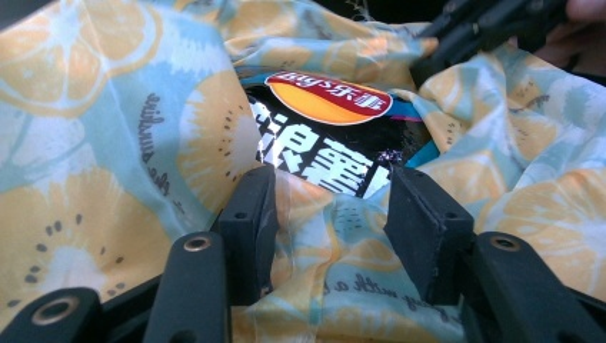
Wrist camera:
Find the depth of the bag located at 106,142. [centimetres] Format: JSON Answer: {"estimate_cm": 8.5}
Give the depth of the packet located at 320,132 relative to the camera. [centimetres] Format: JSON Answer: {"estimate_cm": 13.3}
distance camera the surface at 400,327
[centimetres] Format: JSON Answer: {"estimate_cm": 7.3}
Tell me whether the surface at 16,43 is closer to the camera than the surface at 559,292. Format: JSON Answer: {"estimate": false}
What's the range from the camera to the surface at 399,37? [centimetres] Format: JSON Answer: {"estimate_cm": 18.3}
